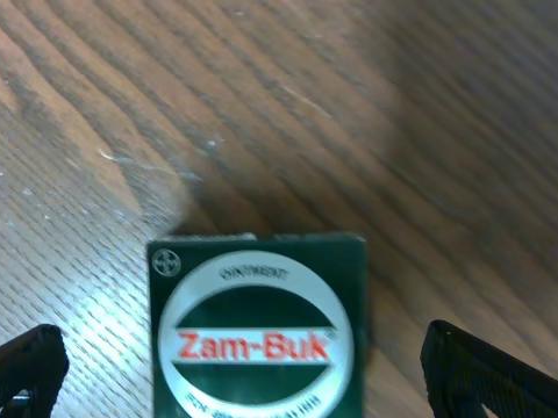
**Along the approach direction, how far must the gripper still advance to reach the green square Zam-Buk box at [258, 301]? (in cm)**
1.6 cm.

